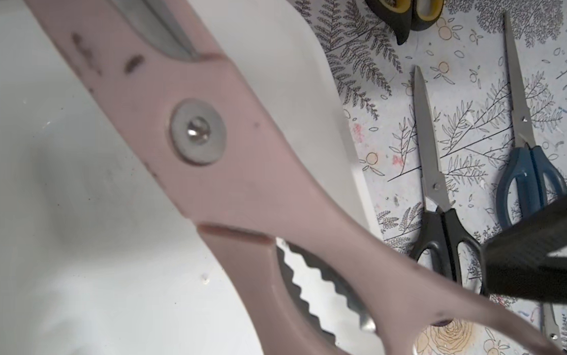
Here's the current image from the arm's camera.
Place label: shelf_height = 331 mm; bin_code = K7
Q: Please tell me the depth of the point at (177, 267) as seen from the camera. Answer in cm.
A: 19.0
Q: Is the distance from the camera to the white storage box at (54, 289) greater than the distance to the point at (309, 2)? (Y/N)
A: N
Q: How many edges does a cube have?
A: A cube has 12 edges.
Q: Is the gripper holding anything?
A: No, the dark gripper part at the right edge doesn't appear to be holding anything.
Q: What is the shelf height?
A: 331 mm
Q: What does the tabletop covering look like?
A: It is a white covering printed with line-drawn leaves, branches and flowers.
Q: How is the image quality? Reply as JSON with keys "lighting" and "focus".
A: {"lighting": "dim, with soft shading", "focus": "slightly soft"}
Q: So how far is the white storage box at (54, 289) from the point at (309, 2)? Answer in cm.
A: 22.1
